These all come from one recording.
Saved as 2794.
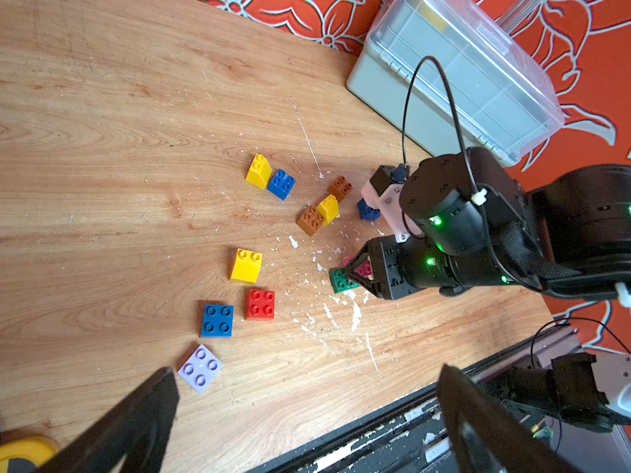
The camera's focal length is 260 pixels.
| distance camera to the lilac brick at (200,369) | 0.267 meters. |
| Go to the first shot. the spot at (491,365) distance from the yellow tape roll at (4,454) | 0.617 meters. |
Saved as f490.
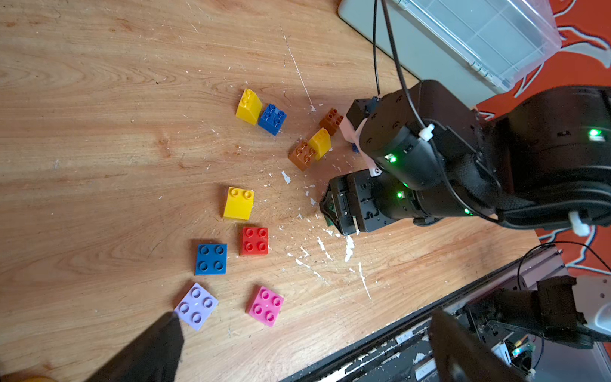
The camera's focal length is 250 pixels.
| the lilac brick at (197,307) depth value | 0.264 meters. |
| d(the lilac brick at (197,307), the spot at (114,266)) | 0.094 meters. |
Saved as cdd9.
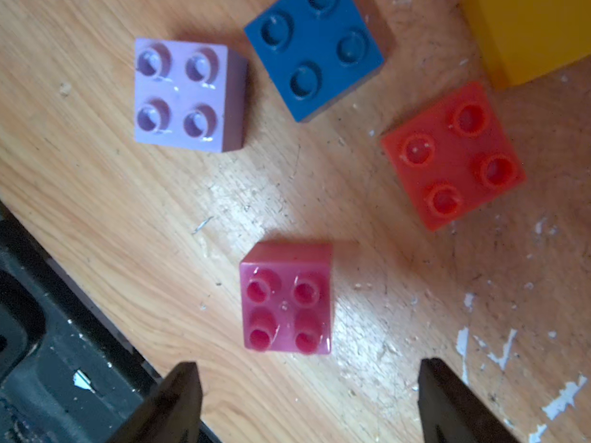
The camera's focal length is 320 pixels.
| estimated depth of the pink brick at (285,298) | 0.112 meters. |
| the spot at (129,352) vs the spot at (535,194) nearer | The spot at (535,194). |
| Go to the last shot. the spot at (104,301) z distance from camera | 0.151 meters. |
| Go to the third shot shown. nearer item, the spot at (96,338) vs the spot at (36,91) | The spot at (36,91). |
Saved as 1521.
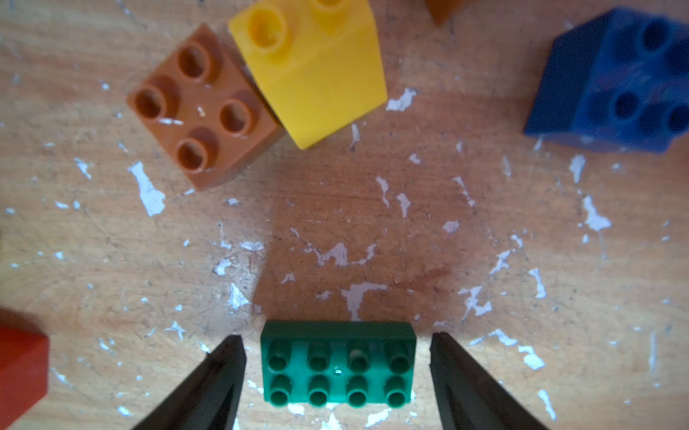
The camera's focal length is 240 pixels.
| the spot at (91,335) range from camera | 0.109 meters. |
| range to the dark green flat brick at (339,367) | 0.098 meters. |
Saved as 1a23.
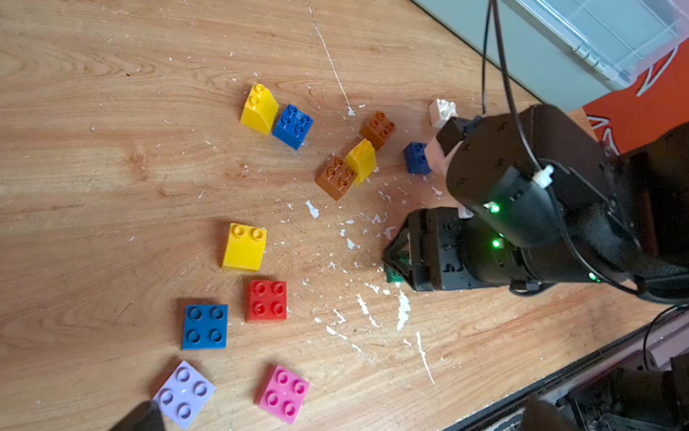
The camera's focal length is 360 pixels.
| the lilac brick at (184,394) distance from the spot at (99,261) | 0.118 meters. |
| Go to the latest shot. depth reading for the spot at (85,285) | 0.273 meters. |
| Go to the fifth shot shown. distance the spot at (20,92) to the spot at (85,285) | 0.165 meters. |
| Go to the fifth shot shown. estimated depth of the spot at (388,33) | 0.529 meters. |
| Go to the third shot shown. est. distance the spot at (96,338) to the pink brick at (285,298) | 0.107 meters. |
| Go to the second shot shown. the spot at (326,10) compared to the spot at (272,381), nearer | The spot at (272,381). |
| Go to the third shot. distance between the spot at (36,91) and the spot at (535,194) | 0.197 meters. |
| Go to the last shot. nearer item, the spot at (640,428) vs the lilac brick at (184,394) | The lilac brick at (184,394). |
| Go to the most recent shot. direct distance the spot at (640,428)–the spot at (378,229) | 0.408 meters. |
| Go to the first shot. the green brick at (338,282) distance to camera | 0.396 meters. |
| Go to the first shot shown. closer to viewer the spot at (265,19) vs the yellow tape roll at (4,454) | The yellow tape roll at (4,454). |
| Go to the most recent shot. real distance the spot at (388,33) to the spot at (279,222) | 0.333 meters. |
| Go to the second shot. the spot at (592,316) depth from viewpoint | 0.340 meters. |
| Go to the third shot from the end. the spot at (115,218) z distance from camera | 0.141 meters. |
